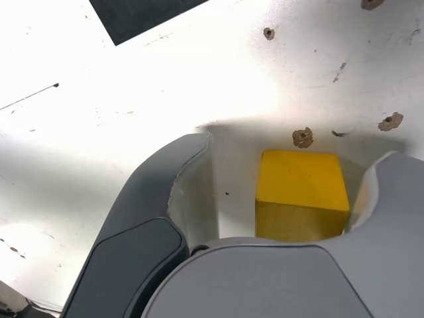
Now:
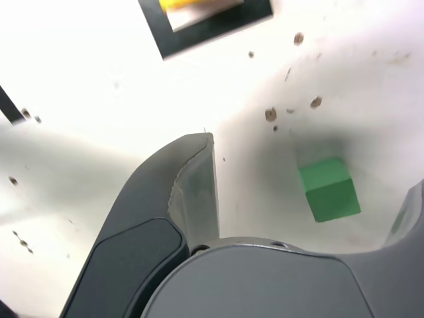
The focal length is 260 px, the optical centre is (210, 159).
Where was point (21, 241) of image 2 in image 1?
[11, 247]
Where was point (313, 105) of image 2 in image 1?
[384, 126]
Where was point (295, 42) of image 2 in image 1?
[366, 4]
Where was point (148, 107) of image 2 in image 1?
[109, 118]
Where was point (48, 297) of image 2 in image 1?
[53, 294]
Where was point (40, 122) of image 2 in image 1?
out of view
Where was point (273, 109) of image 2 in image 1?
[307, 130]
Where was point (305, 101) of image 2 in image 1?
[370, 117]
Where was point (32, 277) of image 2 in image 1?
[32, 277]
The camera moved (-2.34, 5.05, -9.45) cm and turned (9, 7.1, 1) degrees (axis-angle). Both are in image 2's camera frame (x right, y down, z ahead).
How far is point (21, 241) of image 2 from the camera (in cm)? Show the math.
Same point in image 1: (11, 247)
Lens distortion: small
With the camera's turn undone = (11, 247) rotated by (-9, -7.1, -1) degrees = (-62, 314)
Shift in x = -62 - 21 = -83 px
Pixels from centre = -62 - 210 = -272 px
Depth = (focal length × move right - pixels from centre × move ahead) / shift = (260 × (-2.34) - (-272) × (-9.45)) / (-83) = (-608.4 - 2570.4) / (-83) = -3178.8 / (-83) = 38.3 cm
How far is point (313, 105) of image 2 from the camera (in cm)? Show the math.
Same point in image 1: (384, 126)
Lens distortion: small
With the camera's turn undone = (384, 126) rotated by (-9, -7.1, -1) degrees = (339, 165)
Shift in y = 165 - 105 = 60 px
Pixels from centre = 165 - 159 = 6 px
Depth = (focal length × move down - pixels from centre × move ahead) / shift = (260 × 5.05 - 6 × (-9.45)) / 60 = (1313 - (-56.7)) / 60 = 1369.7 / 60 = 22.8 cm
